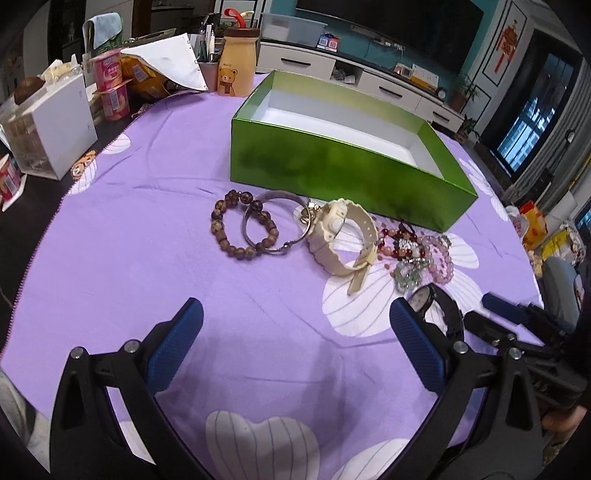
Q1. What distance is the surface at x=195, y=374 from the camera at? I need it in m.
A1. The depth is 0.120 m.

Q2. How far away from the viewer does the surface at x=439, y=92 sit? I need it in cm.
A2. Maybe 157.7 cm.

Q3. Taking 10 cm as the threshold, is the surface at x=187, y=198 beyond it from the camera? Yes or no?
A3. yes

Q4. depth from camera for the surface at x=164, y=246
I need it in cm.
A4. Maybe 16.8 cm.

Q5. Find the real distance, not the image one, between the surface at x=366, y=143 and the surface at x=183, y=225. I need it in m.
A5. 0.302 m

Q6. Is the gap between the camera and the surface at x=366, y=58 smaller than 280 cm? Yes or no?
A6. yes

